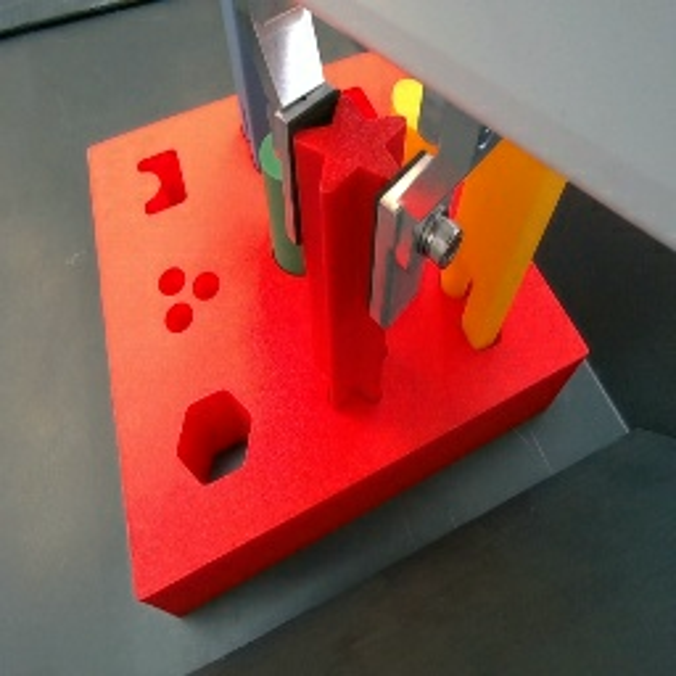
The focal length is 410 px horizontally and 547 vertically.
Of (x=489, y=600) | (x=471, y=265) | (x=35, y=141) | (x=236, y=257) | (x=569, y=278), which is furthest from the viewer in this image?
(x=35, y=141)

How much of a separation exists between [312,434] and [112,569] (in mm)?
125

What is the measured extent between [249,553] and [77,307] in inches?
7.67

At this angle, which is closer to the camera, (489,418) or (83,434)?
(489,418)

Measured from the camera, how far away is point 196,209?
0.828 feet

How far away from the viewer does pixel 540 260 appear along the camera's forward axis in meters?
0.288

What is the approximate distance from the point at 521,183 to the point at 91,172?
0.259 m

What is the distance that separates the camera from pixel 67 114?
0.374 m

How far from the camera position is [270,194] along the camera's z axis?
201 millimetres

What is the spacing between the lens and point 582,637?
0.478 ft

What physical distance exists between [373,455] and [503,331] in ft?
0.284

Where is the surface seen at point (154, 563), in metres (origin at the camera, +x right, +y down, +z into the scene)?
(-0.073, 0.071, 0.171)

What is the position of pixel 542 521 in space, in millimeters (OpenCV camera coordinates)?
(104, 67, 199)

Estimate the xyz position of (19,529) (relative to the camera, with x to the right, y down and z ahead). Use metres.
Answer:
(-0.172, 0.080, 0.226)

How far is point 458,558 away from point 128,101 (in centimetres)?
39.5

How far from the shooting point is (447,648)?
159mm

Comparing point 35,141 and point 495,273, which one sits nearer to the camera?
point 495,273

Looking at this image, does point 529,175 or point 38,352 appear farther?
point 38,352

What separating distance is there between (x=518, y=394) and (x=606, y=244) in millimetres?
103

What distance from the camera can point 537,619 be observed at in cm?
15.7

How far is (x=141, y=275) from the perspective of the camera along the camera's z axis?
0.232m

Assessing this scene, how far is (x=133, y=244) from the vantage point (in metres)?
0.242

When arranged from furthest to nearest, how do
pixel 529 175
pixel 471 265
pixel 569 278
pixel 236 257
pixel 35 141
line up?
pixel 35 141 → pixel 569 278 → pixel 236 257 → pixel 471 265 → pixel 529 175
